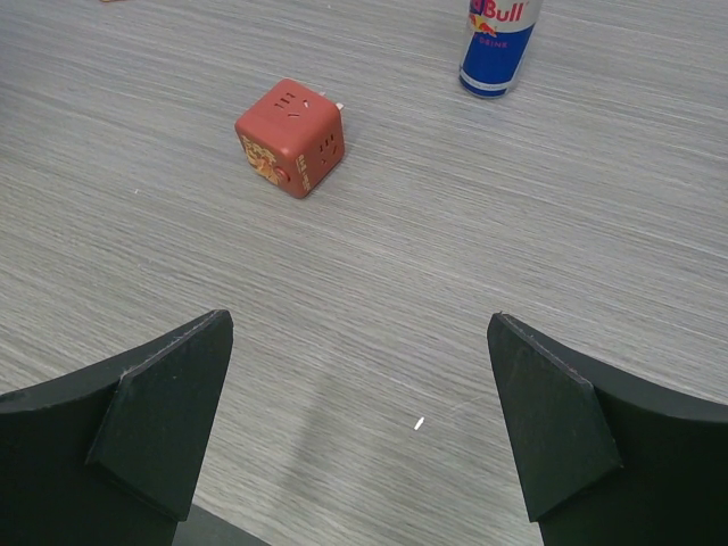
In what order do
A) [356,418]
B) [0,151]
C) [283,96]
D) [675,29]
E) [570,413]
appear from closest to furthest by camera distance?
[570,413]
[356,418]
[283,96]
[0,151]
[675,29]

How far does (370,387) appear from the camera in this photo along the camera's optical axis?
28.6 centimetres

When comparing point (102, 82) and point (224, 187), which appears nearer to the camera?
point (224, 187)

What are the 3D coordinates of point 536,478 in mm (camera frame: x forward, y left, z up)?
(109, -42, -51)

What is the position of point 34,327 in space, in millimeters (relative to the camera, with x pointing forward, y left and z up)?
(315, 237, -39)

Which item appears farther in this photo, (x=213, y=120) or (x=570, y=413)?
(x=213, y=120)

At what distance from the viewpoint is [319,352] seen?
0.298 meters

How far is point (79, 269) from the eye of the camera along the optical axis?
1.092ft

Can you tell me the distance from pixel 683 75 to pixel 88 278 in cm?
51.9

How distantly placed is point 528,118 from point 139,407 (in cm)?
37.2

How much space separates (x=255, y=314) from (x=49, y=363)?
14.5cm

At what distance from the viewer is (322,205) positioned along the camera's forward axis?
34.6 cm

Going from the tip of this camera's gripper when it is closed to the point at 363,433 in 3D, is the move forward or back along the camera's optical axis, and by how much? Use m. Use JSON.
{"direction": "forward", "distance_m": 0.126}

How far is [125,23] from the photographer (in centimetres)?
45.0

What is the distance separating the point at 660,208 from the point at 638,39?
0.187 meters

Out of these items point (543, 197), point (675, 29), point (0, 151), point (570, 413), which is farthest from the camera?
point (675, 29)

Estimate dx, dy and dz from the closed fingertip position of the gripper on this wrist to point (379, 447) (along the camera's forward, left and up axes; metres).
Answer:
(0.122, -0.011, -0.089)

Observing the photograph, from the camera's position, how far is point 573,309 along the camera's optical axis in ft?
0.990

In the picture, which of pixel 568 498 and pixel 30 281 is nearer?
pixel 568 498

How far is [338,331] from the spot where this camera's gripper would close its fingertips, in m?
0.156

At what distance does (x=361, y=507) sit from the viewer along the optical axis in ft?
0.846

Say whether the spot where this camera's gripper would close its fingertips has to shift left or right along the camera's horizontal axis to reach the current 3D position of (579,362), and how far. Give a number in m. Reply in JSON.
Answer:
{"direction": "right", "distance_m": 0.051}

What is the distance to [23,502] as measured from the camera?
0.208ft

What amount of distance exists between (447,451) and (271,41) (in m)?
0.394

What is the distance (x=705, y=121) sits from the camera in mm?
364

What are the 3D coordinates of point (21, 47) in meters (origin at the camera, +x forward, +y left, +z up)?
(0.442, 0.345, 0.225)

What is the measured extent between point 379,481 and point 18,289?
296mm
